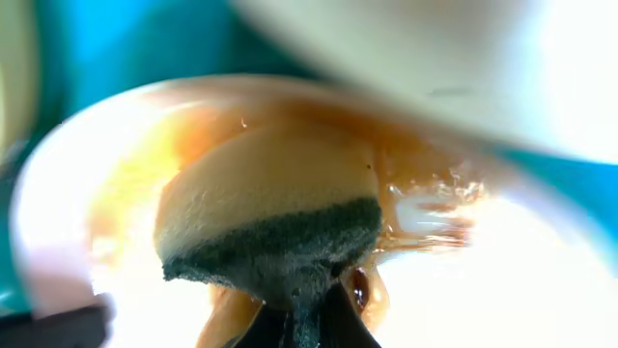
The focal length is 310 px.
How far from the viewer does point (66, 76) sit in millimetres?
90

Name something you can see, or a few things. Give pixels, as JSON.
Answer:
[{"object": "yellow sponge", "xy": [262, 197]}]

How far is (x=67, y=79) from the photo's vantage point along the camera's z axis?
9.1 centimetres

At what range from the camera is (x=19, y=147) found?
0.337 ft

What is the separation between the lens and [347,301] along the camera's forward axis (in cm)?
7.2

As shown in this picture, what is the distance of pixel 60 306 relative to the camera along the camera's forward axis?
0.418 feet

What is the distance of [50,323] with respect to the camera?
0.398 feet
